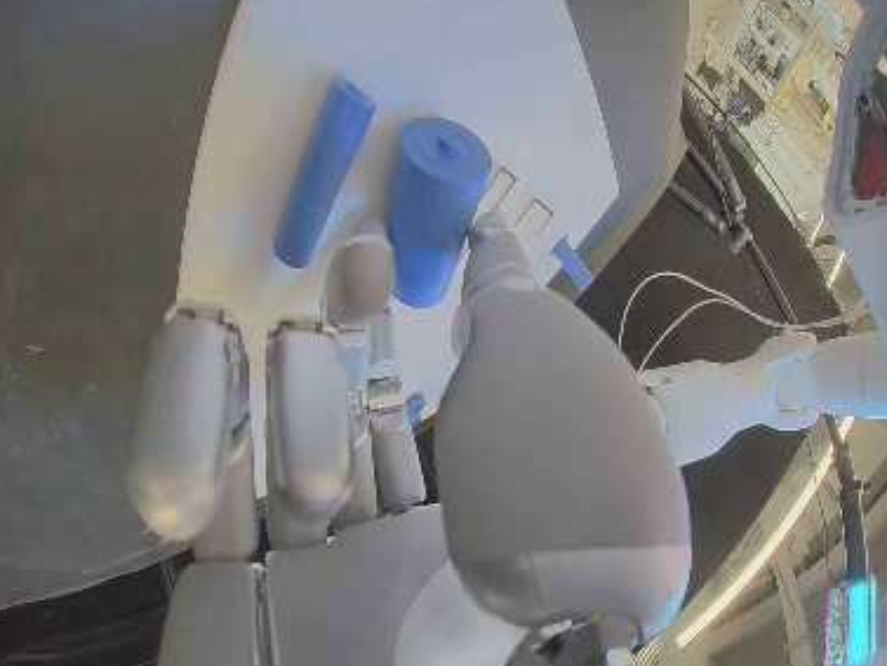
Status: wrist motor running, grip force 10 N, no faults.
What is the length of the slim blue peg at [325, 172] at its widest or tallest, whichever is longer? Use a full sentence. In the real world, the longest dimension of the slim blue peg at [325, 172] is about 4.9 centimetres.
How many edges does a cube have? 12 edges
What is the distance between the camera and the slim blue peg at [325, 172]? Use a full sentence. The camera is separated from the slim blue peg at [325, 172] by 8.3 centimetres.
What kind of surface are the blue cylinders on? They are on a smooth, pale white surface.
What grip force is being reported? 10 N
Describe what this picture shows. A grey robot hand reaches toward a thick blue cylinder on a pale surface, with a thinner blue cylinder beside it and another robot arm off to the right.
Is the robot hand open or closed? The hand is partly closed, with its thumb and a finger on either side of a blue cylinder.
